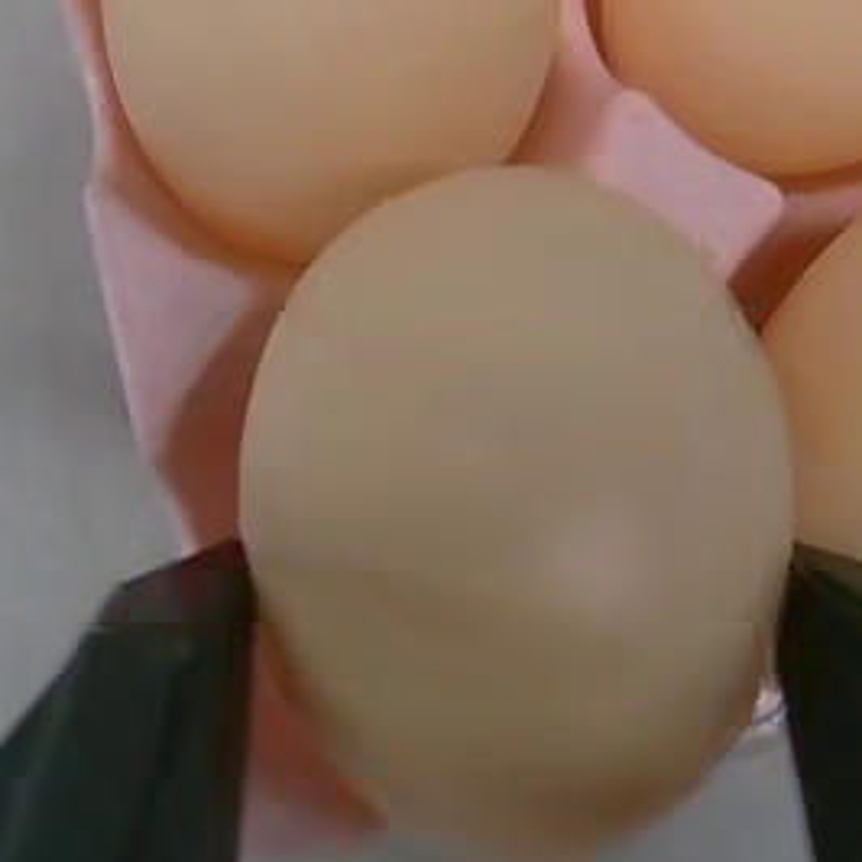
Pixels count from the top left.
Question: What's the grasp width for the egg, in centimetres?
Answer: 4.0 centimeters

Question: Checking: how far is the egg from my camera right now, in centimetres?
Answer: 8.2 centimeters

